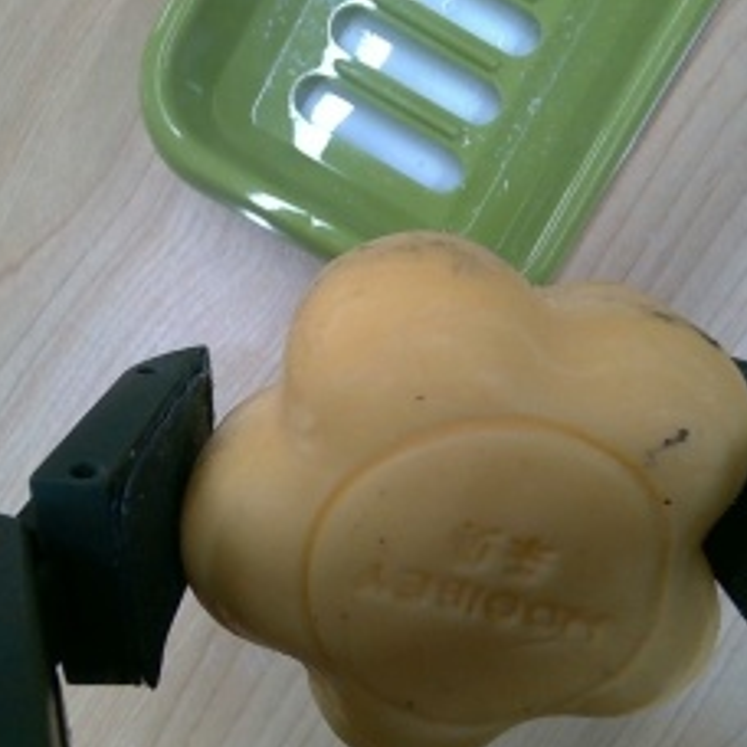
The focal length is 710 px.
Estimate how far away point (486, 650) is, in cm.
6.7
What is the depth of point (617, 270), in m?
0.17
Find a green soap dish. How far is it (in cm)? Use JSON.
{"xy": [375, 116], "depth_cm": 16.5}
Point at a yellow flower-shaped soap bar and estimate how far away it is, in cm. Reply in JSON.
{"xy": [460, 493], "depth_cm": 6.1}
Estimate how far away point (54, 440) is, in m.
0.19
